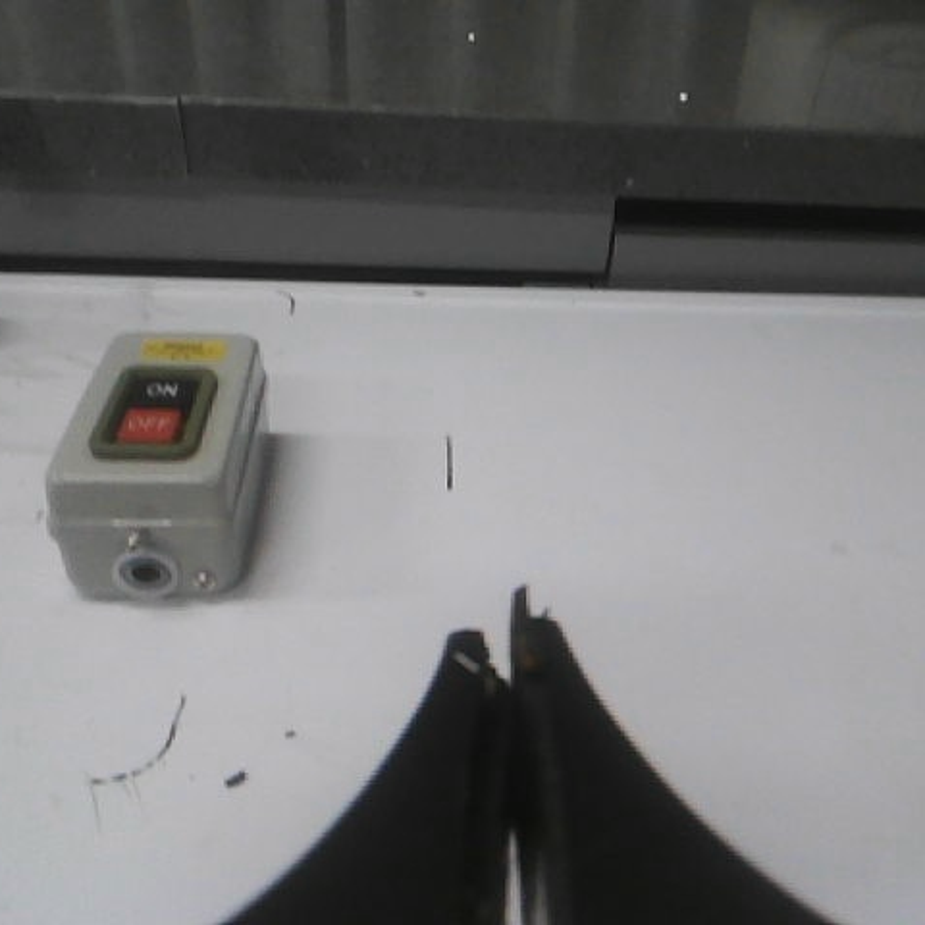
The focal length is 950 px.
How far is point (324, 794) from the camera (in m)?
0.27
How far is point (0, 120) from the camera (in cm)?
46.1
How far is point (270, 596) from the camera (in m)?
0.33
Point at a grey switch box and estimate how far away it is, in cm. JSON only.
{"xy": [158, 463], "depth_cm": 30.3}
